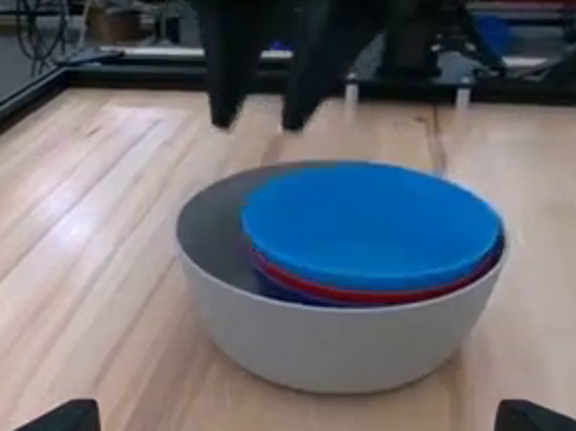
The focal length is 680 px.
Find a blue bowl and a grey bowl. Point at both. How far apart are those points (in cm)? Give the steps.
Blue bowl: at (373, 226), depth ≈ 35.0 cm
Grey bowl: at (339, 337), depth ≈ 27.9 cm
Difference in the image plane ≈ 6.2 cm
Depth difference = 35.0 - 27.9 = 7.1 cm
Distance = √(difference in the image plane² + depth difference²) = √(6.2² + 7.1²) = 9.4 cm
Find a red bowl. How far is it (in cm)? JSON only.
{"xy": [368, 299], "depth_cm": 27.5}
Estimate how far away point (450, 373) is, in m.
0.330
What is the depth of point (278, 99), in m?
0.695
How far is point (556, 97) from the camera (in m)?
0.671
